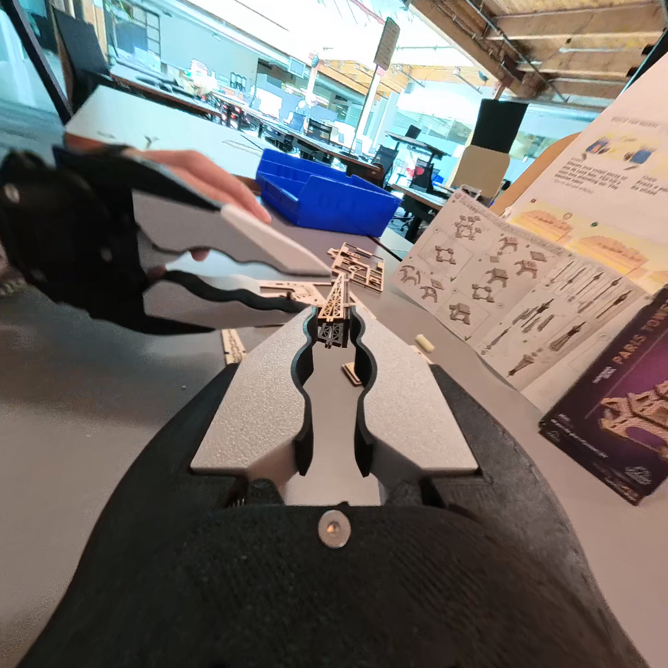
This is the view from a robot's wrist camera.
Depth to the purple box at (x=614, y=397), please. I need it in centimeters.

approximately 27.6 cm

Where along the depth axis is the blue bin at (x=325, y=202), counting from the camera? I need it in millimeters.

approximately 576 mm

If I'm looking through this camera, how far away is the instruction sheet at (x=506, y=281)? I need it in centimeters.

approximately 38.2 cm

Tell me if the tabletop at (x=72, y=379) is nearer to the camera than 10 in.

yes

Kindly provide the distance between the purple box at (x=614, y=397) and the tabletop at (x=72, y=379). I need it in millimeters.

approximately 454 mm

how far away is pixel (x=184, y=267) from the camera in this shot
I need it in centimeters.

approximately 32.3 cm

